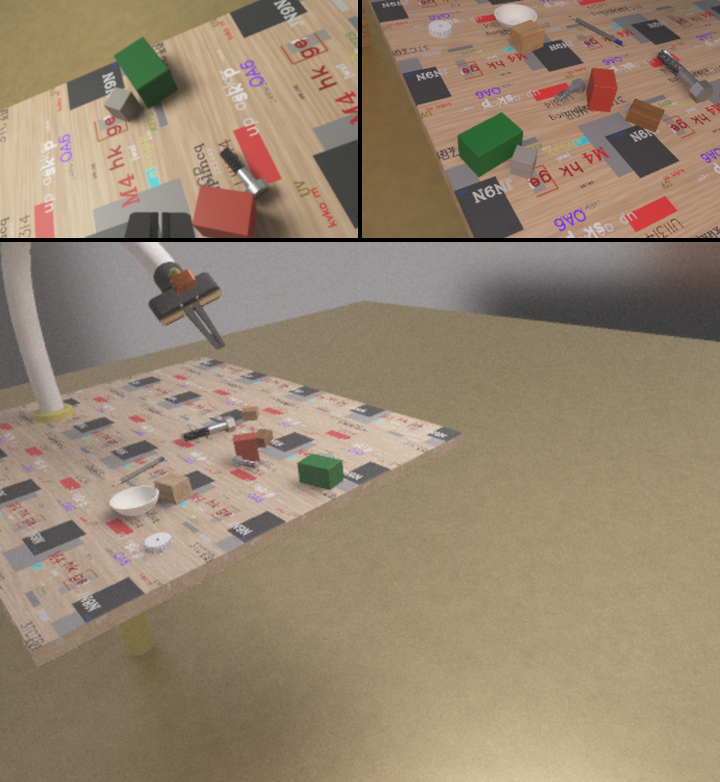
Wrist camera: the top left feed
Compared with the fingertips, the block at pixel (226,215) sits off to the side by fifty-one millimetres to the right.
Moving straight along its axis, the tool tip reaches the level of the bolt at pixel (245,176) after one hundred sixty-nine millimetres.
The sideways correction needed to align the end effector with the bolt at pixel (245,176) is seventy-seven millimetres to the right.
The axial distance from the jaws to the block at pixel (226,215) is one hundred twenty-one millimetres.
